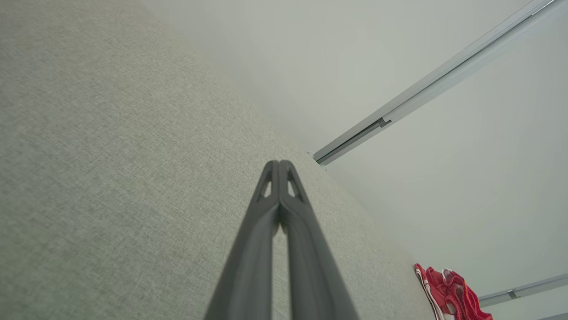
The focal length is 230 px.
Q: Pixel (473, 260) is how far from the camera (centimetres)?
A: 94.5 cm.
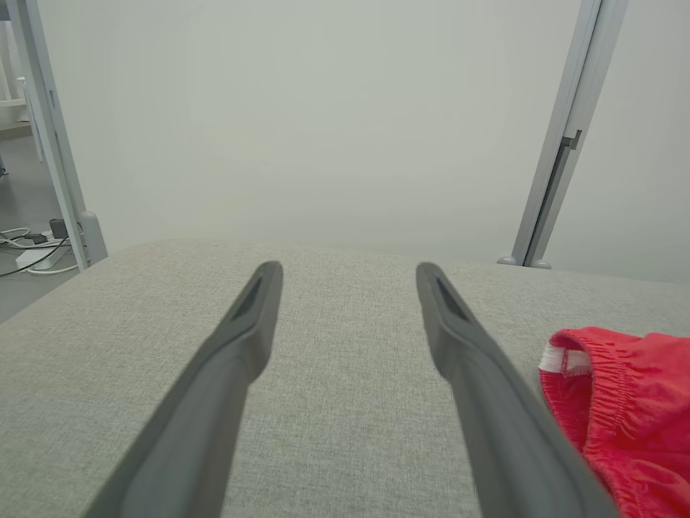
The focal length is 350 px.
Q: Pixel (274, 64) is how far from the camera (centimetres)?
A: 64.2 cm.
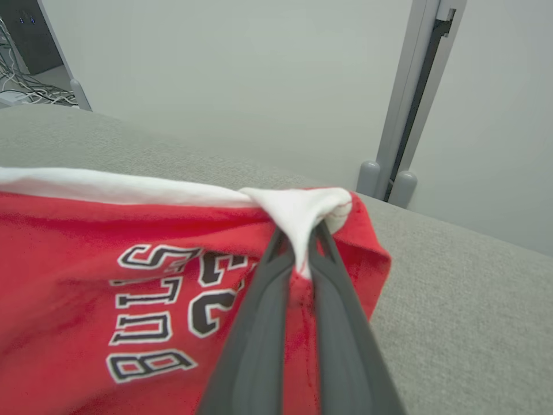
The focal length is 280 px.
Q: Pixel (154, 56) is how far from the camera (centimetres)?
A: 70.1 cm.
